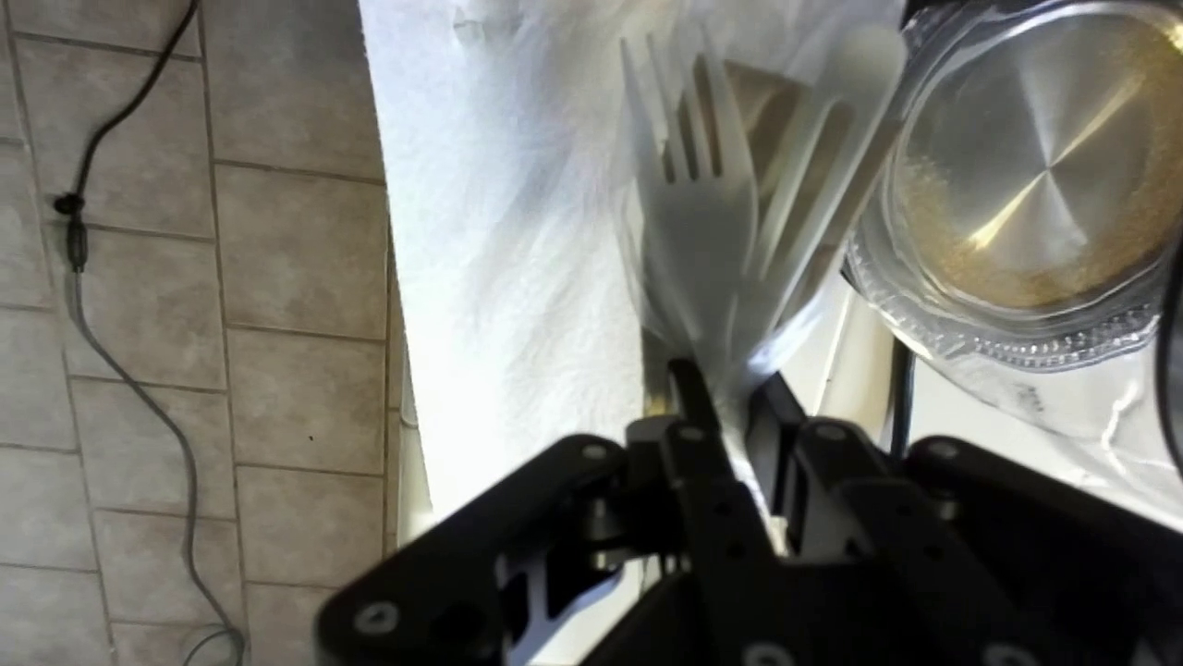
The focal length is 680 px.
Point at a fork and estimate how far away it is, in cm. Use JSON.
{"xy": [696, 186], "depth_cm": 17.6}
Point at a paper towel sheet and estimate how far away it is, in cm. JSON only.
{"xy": [494, 70], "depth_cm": 26.8}
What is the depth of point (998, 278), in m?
0.246
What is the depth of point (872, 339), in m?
0.327
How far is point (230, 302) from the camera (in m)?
1.265
